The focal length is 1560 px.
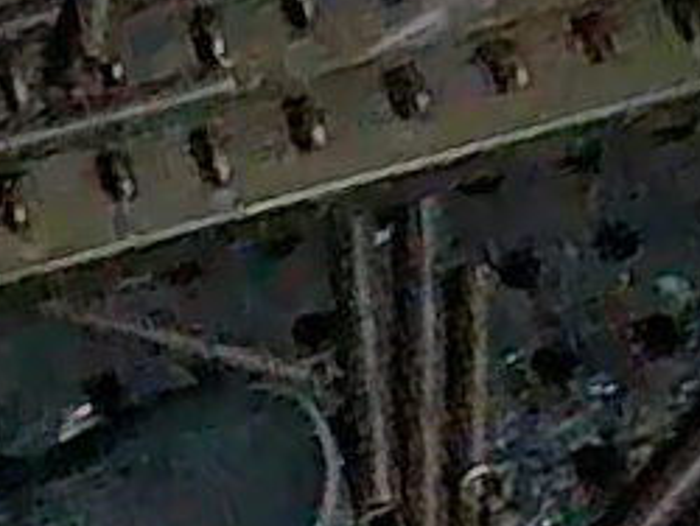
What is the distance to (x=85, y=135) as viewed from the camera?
2.167 ft

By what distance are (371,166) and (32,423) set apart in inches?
7.30

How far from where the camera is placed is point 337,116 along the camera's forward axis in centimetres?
67.9

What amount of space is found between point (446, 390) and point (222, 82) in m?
0.172

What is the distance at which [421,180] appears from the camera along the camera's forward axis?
0.710 m

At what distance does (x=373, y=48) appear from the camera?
0.691 metres

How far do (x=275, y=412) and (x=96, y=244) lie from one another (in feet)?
0.363

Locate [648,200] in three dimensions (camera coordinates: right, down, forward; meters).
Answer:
(0.136, -0.029, 0.727)

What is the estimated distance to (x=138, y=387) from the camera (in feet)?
2.244

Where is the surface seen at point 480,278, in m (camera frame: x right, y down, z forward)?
(0.059, 0.007, 0.721)

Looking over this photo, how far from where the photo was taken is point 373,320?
71.4cm

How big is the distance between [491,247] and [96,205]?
0.604 feet

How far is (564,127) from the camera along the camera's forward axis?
0.703m

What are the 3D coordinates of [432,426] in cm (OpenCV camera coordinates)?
(3.7, 7.3, 70.2)

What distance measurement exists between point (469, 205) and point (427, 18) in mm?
87

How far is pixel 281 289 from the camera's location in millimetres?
707

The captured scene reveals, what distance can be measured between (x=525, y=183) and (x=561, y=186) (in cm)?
1.6

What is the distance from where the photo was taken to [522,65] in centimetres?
69.6
